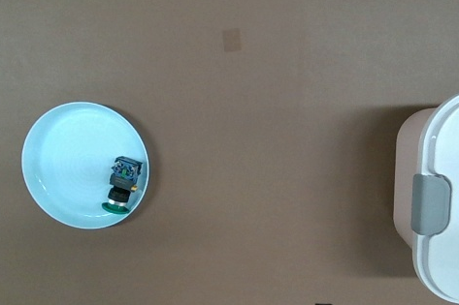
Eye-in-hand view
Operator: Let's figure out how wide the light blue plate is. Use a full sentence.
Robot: The light blue plate is approximately 18.5 centimeters in width.
